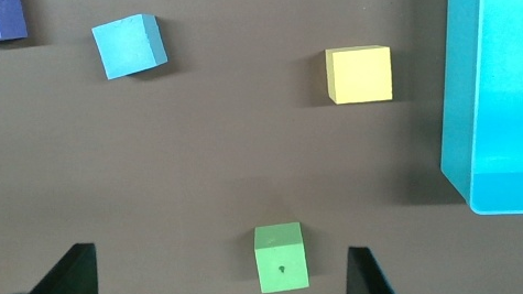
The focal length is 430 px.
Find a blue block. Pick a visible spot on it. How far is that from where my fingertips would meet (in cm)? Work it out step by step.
Where the fingertips would meet: pixel (225, 255), depth ≈ 16.4 cm
Blue block: pixel (130, 43), depth ≈ 48.0 cm
Forward = object depth − fingertip depth = 48.0 − 16.4 = 31.6 cm
Right of the fingertips ≈ -12.8 cm
Down from the fingertips ≈ -12.4 cm
Total distance = √(forward² + right² + down²) = √(31.6² + (-12.8)² + (-12.4)²) = 36.3 cm
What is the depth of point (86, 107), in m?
0.554
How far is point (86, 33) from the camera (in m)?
0.538
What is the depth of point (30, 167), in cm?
56.9
